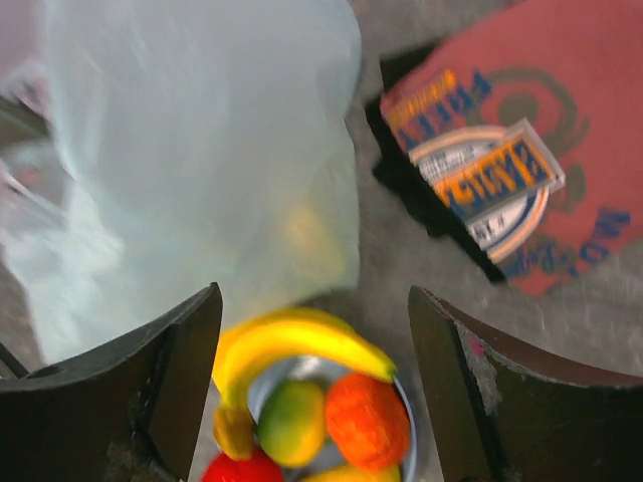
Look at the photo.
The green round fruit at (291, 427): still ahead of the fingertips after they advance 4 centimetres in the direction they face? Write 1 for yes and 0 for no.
0

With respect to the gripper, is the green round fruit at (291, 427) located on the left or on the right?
Left!

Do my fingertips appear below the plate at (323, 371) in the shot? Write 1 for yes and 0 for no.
0.

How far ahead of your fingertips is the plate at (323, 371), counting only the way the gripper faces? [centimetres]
8.0 centimetres ahead.

